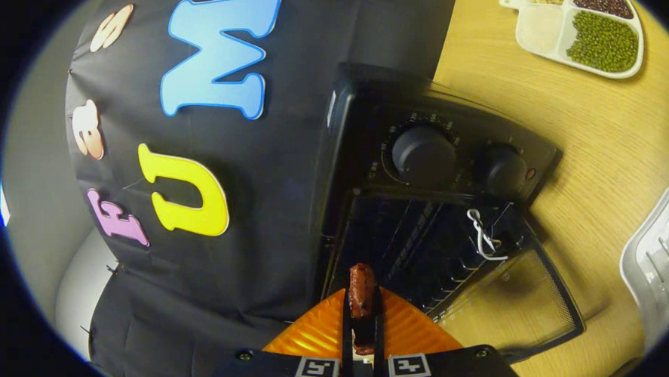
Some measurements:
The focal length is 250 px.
**Question:** Estimate how far from the lens the spot at pixel (530, 310) is. (in cm)
**Answer:** Roughly 13.3 centimetres

**Question:** Determine whether the spot at pixel (275, 304) is positioned at a distance of less than 40 centimetres from the camera. Answer yes or no.
**Answer:** No

**Question:** Estimate the camera's range to the spot at pixel (378, 144). (in cm)
**Answer:** Roughly 13.2 centimetres

**Question:** Measure how far the spot at pixel (378, 144) and the spot at pixel (219, 267) are from each other. (in cm)
**Answer:** Roughly 81.3 centimetres

**Question:** How much is the distance from the spot at pixel (275, 304) to the spot at pixel (263, 274) in cm?
**Answer:** Roughly 17.1 centimetres

